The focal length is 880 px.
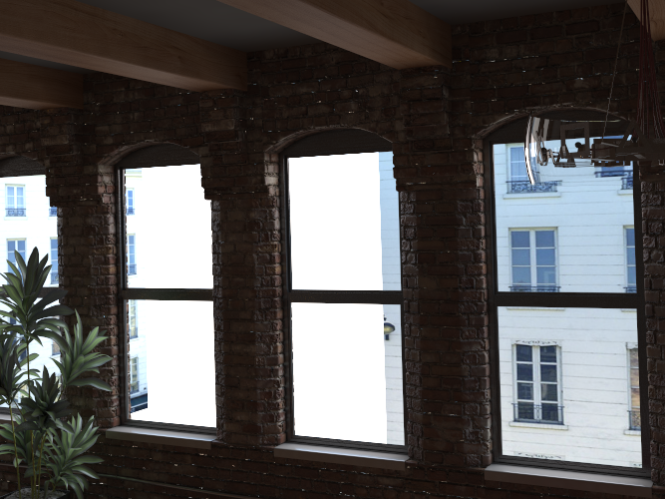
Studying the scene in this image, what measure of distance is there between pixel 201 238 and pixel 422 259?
5.94ft

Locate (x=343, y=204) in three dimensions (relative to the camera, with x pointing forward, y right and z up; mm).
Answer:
(5992, 74, 309)

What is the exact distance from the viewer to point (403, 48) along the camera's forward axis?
15.4 feet

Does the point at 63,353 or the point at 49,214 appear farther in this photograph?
the point at 49,214

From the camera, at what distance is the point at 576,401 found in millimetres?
5337

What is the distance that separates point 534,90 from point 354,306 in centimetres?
186

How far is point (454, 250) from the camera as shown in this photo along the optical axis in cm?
546

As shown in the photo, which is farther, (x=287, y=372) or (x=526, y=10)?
(x=287, y=372)

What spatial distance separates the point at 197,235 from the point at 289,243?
783mm

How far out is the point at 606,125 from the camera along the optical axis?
2610mm

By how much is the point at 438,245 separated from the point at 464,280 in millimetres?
271

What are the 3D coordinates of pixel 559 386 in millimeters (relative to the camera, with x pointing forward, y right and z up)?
(5378, 1365, -821)

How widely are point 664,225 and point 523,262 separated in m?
0.88

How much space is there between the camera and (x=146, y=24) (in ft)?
16.5

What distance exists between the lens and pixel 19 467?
7.10 m

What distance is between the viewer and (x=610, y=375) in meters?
5.24

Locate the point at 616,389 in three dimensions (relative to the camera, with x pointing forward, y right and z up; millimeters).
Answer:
(5230, 1658, -815)

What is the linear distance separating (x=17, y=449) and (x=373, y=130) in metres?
3.54

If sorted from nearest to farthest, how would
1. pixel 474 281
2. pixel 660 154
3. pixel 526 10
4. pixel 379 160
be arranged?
pixel 660 154
pixel 526 10
pixel 474 281
pixel 379 160

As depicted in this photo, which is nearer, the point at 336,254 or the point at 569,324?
the point at 569,324

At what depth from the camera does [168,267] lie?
666cm

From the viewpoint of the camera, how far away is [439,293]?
551cm

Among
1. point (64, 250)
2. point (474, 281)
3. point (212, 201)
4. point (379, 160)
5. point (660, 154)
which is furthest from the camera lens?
point (64, 250)
